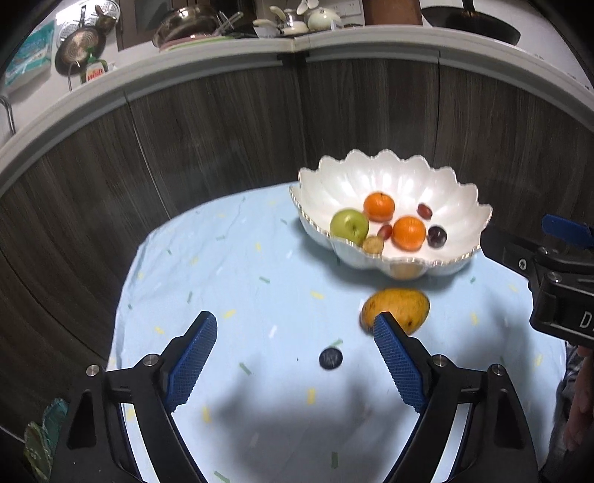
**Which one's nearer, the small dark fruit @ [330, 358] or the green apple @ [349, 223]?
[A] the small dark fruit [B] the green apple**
[A]

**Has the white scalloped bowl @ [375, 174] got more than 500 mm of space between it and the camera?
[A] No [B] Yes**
[A]

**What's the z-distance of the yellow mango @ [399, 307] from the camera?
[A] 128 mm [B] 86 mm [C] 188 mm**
[C]

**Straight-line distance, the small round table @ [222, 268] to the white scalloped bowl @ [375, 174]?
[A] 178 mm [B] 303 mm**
[B]

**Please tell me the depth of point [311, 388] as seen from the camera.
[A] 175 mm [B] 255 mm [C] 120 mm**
[A]

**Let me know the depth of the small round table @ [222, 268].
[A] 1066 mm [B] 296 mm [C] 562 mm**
[B]

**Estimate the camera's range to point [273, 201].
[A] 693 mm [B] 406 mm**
[B]

